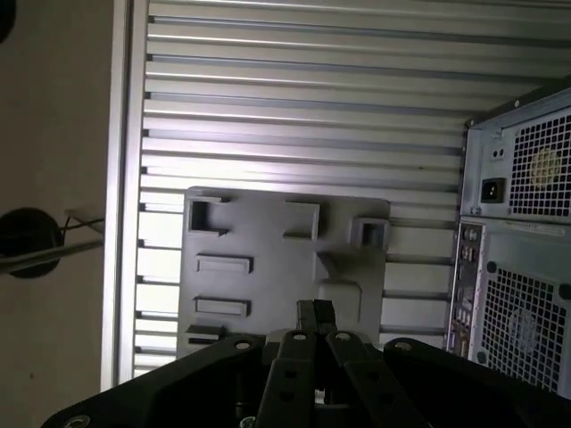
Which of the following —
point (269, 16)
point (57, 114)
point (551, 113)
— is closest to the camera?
point (551, 113)

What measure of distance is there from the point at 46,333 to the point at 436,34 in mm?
1389

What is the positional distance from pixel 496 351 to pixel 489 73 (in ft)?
0.909

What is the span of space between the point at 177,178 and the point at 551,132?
1.108 feet

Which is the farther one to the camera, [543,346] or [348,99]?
[348,99]

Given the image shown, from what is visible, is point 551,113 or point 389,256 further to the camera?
point 389,256

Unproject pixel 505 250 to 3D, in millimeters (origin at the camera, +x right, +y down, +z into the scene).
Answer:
(183, 27, 291)

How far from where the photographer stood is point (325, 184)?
376 mm

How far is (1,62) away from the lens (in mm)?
1121

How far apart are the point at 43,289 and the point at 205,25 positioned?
1165mm

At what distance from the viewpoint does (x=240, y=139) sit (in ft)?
1.230

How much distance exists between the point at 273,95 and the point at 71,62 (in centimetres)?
106.4

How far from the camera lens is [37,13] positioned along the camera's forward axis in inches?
43.48

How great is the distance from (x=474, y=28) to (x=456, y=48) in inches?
1.06

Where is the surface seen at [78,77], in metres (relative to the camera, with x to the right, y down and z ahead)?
(-0.661, -0.450, 1.114)

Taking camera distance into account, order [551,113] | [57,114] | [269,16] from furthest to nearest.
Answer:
1. [57,114]
2. [269,16]
3. [551,113]

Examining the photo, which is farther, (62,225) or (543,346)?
(62,225)

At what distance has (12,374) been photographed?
3.899 feet

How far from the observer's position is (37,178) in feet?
3.748

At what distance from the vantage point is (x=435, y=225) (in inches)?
14.90

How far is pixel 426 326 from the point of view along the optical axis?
385 millimetres

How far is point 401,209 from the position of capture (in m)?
0.378

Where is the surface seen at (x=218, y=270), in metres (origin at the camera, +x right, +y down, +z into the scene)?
(-0.071, 0.055, 0.369)
